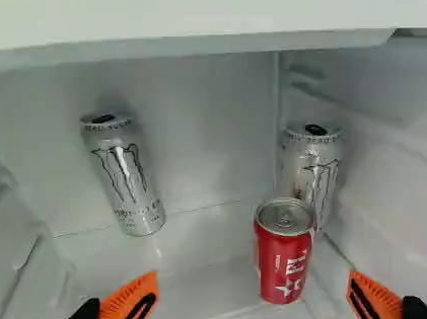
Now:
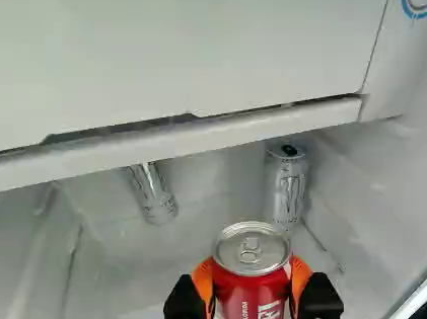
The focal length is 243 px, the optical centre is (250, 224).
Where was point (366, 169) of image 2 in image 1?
out of view
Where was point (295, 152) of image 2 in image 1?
[324, 132]
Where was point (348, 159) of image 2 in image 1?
[408, 133]
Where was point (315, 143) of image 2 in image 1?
[351, 122]
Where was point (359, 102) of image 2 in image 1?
out of view
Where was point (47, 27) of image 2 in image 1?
out of view
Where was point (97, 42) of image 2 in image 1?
out of view
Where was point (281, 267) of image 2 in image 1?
moved
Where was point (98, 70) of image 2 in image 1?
out of view
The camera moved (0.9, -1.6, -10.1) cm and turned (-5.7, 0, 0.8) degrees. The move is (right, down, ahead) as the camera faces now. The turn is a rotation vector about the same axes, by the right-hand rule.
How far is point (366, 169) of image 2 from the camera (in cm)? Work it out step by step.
Same point in image 1: out of view, so can't triangulate
Depth ~ 26.1 cm
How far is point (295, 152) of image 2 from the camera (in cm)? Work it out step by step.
Same point in image 1: (324, 132)
Lens distortion: small
Corrected for the turn = (324, 132) rotated by (5.7, 0, -0.8) degrees = (326, 102)
Shift in y = 102 - 152 = -50 px
Pixels from centre = 102 - 224 = -122 px
Depth = (focal length * move down - pixels from centre * move ahead) / shift = (243 * (-1.6) - (-122) * (-10.1)) / (-50) = (-388.8 - 1232.2) / (-50) = -1621 / (-50) = 32.4 cm
